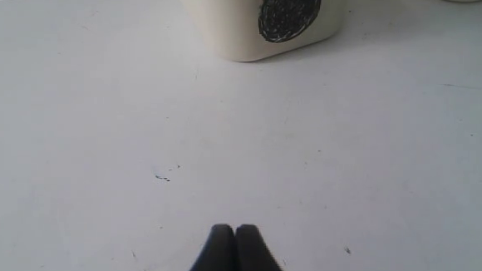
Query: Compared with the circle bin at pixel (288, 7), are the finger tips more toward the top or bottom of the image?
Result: The finger tips are nearer the bottom of the image than the circle bin at pixel (288, 7).
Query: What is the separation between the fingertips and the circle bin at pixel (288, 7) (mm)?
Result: Around 311 mm, I'd say.
